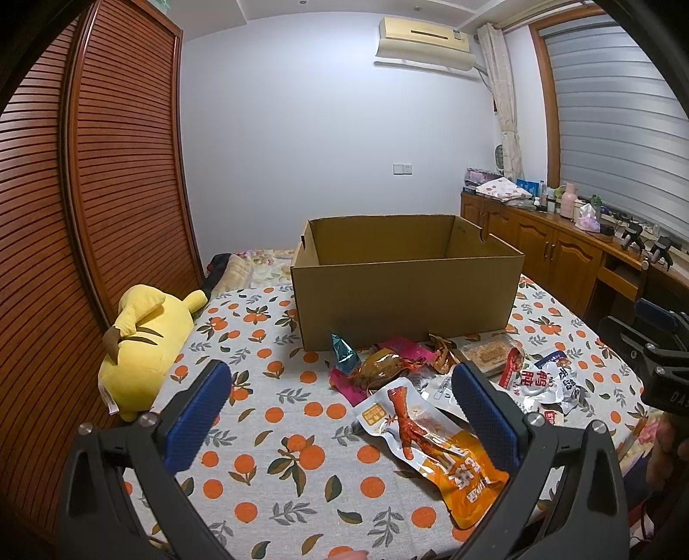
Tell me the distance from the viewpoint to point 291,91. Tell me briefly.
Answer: Depth: 1.65 meters.
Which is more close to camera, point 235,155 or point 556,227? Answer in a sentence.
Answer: Point 556,227 is nearer the lens.
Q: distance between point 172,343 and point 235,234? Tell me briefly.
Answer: About 1.80 meters.
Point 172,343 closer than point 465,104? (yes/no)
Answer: yes
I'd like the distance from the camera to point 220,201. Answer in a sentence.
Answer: I'd say 1.98 meters.
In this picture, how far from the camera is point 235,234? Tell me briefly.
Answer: Roughly 2.12 meters.
